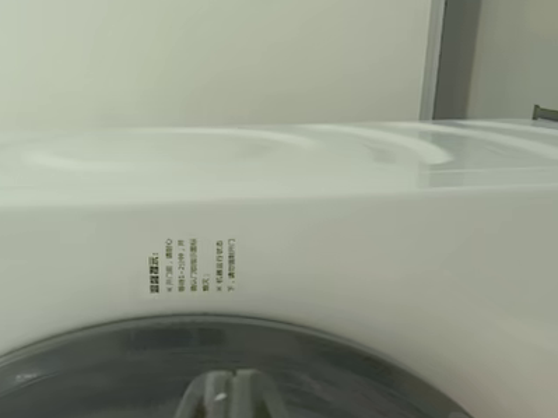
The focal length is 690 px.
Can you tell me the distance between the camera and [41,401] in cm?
36.8

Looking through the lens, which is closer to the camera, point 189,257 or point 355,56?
point 189,257

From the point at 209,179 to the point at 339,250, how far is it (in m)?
0.097

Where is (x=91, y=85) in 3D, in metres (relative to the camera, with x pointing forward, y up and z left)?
(0.964, 0.156, 0.247)

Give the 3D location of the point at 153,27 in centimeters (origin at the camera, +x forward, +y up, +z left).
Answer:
(96.6, 22.7, 16.3)

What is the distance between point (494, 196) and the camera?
1.363 feet

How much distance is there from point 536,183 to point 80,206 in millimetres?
261

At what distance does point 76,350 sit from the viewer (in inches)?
14.46

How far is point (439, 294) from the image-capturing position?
0.417 m

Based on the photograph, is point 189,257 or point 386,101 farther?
point 386,101

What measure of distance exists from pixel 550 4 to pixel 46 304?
0.772m

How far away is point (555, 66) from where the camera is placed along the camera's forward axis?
908 millimetres

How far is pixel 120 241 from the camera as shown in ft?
1.244

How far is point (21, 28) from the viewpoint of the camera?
933 mm

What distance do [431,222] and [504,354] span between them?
101 mm

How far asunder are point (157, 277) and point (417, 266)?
0.151 meters

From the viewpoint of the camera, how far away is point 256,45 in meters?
1.001

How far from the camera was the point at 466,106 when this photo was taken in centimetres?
113.1

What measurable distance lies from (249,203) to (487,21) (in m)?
0.818

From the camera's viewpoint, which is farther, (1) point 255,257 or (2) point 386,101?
(2) point 386,101

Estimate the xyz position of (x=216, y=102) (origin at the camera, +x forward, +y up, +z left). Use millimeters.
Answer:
(1004, 140, 87)
